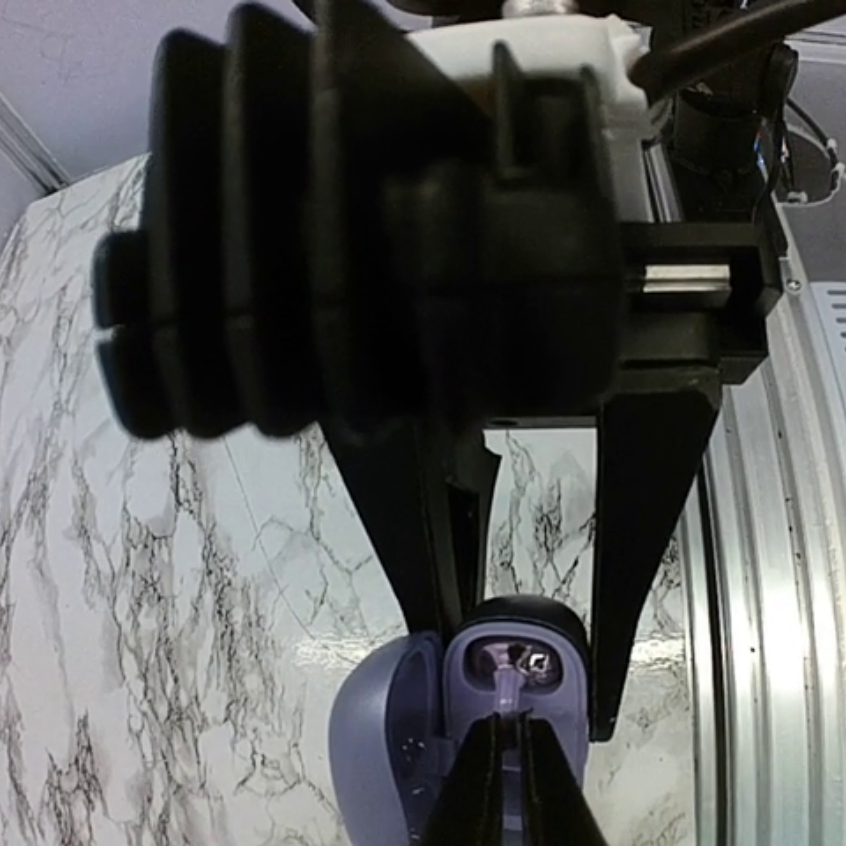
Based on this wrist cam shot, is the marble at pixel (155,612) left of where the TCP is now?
yes

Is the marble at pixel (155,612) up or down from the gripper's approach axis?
It's down in the gripper's frame.

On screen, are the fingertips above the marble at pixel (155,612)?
No.

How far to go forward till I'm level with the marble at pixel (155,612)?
The marble at pixel (155,612) is 18.5 centimeters ahead.

